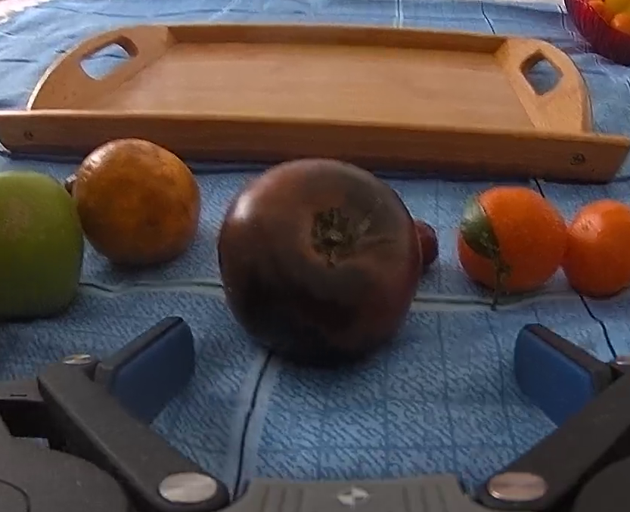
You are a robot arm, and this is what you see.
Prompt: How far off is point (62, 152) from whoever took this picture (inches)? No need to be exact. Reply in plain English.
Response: Depth: 12 inches.

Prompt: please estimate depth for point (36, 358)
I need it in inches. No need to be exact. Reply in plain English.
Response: It's 7 inches away.

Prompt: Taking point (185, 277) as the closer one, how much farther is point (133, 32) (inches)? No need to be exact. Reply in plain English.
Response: Estimated 9 inches.

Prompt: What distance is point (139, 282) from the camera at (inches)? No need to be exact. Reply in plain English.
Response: It's roughly 8 inches from the lens.

